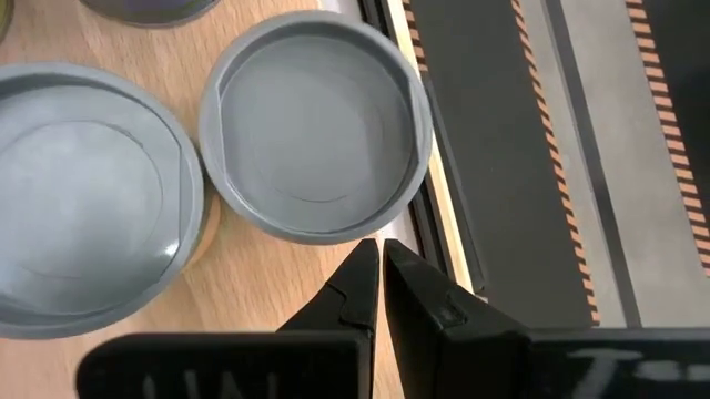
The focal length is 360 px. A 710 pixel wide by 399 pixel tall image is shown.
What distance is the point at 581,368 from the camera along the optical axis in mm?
36

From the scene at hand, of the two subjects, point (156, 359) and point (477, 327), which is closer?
point (156, 359)

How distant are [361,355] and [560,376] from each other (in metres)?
0.020

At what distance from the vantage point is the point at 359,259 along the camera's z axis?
0.089 metres

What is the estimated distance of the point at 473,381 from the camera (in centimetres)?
4.7

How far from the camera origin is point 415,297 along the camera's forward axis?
0.233 feet

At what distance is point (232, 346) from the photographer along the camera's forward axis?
35 mm

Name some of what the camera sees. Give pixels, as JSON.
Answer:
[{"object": "can", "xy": [316, 122]}]

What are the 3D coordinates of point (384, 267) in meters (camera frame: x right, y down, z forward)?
(0.007, 0.018, 0.096)

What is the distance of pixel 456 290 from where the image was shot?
73 millimetres

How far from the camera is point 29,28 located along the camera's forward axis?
0.594ft

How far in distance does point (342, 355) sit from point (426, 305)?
0.118ft

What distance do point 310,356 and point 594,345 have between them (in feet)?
0.091

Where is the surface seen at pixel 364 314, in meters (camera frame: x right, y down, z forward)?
(0.001, 0.020, 0.064)

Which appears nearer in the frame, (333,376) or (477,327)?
(333,376)

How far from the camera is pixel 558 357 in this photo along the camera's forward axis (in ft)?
0.115
